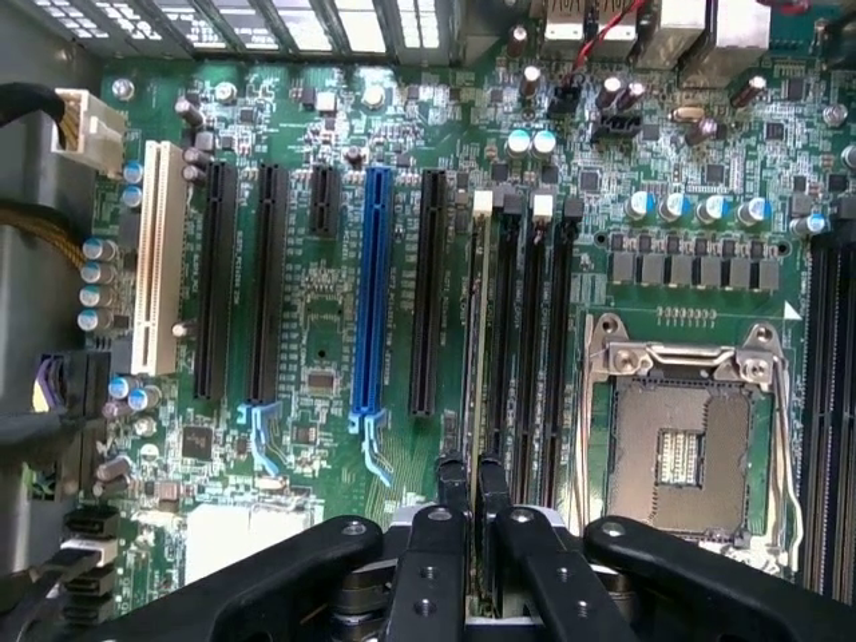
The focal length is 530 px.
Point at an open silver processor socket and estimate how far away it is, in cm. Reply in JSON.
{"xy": [682, 448], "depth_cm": 19.4}
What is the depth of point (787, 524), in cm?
19.2
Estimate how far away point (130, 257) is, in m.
0.208
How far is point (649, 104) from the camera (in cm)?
19.8
